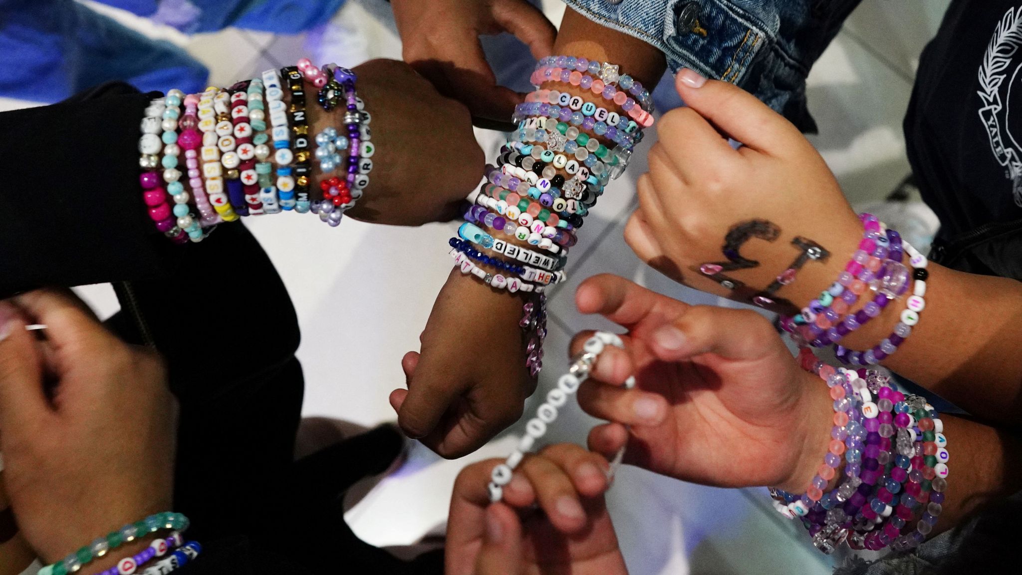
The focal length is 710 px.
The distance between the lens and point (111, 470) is 39.9 cm.
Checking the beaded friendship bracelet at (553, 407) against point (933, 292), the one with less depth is the beaded friendship bracelet at (553, 407).
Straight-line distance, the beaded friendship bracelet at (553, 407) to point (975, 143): 38.9 cm.
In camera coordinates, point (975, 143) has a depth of 51.5 cm.
